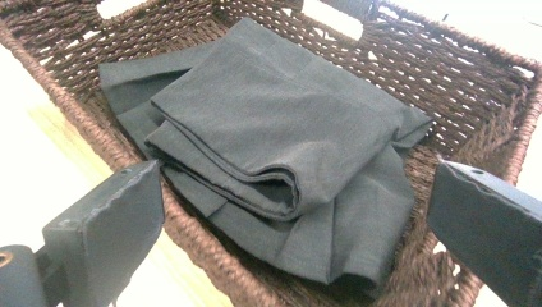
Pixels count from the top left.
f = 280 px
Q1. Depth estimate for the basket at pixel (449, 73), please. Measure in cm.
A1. 25.6 cm

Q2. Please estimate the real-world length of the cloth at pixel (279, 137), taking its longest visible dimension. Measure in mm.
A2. 323 mm

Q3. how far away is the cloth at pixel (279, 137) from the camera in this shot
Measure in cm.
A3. 25.6 cm

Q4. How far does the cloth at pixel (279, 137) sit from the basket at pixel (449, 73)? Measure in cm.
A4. 16.9 cm

